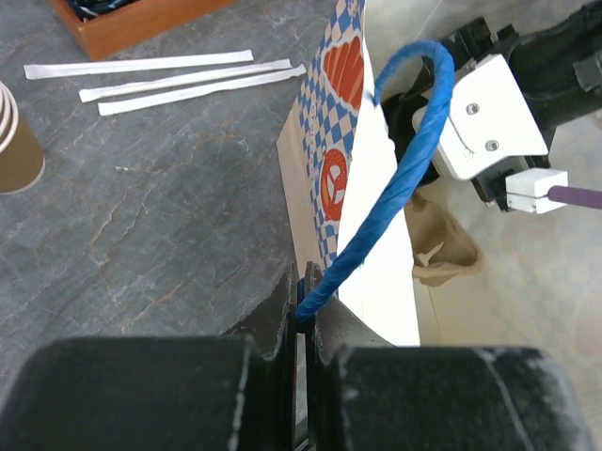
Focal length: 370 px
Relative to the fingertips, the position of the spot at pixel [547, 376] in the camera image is lower.
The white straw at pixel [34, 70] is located 40.7 cm from the end effector's fingertips.
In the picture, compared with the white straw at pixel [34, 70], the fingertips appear lower.
